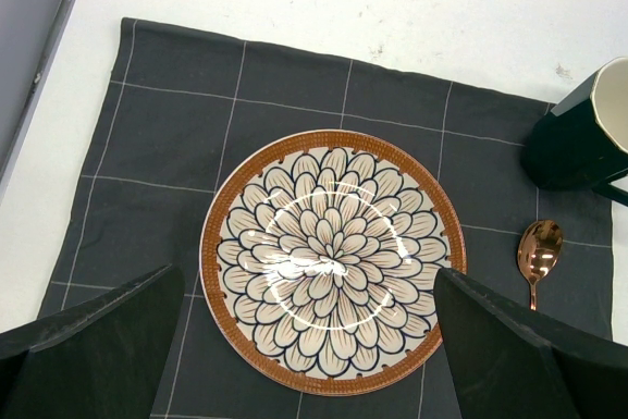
**Seen from the wrist camera, if a straight sideways move brings the gripper against the mug, which side of the mug, right or left, gets touched?**
Left

**Suppose the gripper grabbed at its current spot and missed the mug; from the camera's view, was the mug to the left or right of the miss?**
Right

**If someone blew on the placemat at x=196, y=99 from the side facing away from the middle of the photo, which way would it drift in the image, left or right?**
Right

